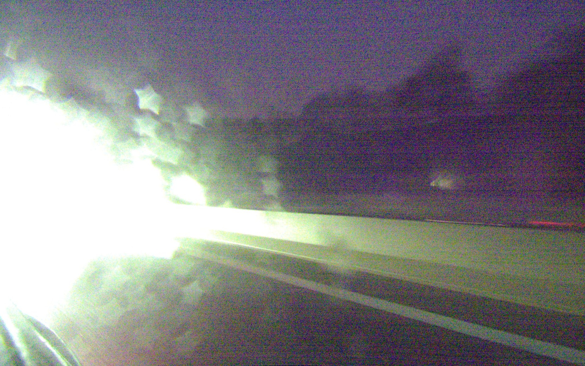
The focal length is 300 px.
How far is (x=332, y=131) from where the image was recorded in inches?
2516

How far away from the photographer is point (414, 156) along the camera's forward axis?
112ft

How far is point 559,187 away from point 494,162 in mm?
5353

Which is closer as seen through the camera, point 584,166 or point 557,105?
point 557,105

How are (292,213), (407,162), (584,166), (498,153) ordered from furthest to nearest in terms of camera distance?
(407,162), (498,153), (584,166), (292,213)

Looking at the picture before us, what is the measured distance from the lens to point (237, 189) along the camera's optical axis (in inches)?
1963

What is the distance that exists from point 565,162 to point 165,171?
2586 inches

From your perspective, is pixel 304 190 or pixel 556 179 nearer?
pixel 556 179

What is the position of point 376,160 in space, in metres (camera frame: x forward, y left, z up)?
(34.03, -9.92, 2.31)

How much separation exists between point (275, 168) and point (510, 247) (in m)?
44.9

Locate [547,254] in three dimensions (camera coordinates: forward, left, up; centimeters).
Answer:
(373, -319, -86)

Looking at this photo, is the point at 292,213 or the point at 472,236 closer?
the point at 472,236

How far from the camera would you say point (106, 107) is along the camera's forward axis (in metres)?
1.30

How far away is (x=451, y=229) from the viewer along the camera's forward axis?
14.7ft

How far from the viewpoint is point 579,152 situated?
24.9 m

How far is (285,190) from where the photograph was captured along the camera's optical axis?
42.3m

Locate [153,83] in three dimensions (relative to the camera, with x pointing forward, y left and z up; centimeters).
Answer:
(140, 62, 44)

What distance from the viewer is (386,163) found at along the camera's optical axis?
33.5 metres

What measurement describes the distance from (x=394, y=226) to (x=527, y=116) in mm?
37829

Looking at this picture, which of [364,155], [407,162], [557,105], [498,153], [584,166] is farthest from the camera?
[364,155]

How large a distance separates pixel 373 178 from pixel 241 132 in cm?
3042

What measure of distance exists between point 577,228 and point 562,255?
14.9 inches

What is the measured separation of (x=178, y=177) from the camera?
64.2 meters
